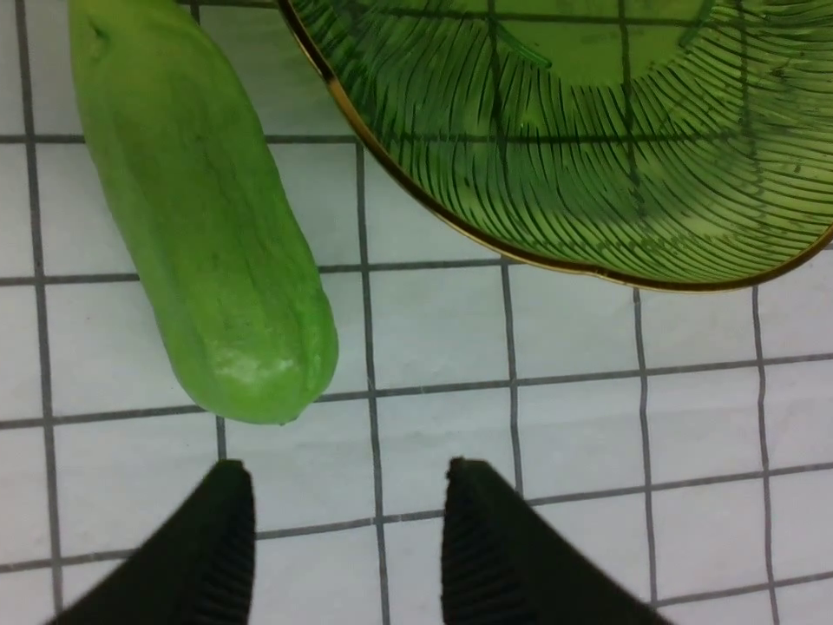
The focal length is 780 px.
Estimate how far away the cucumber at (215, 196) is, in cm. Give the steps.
True size ≈ 4.3 cm
Endpoints: (120, 234), (278, 172)
Size in pixels = √((278 - 120)² + (234 - 172)²) = 170 px
Depth = focal length × true size / size in pixels = 780 × 4.3 / 170 = 19.7 cm
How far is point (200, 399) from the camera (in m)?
0.202
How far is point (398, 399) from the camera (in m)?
0.247
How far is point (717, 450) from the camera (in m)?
0.276
